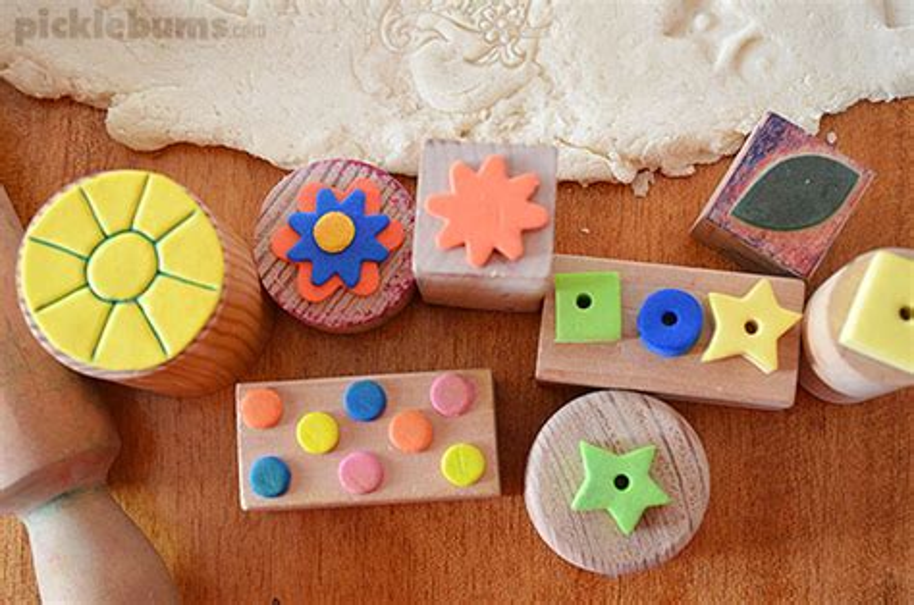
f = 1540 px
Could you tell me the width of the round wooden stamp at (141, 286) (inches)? About 1.8 in.
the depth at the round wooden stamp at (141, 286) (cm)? Around 34.3 cm.
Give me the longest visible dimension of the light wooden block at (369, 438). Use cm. I'd say 6.2 cm.
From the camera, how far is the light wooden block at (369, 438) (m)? 0.367 m.
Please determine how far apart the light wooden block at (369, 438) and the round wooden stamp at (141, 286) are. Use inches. That's roughly 2.6 in.
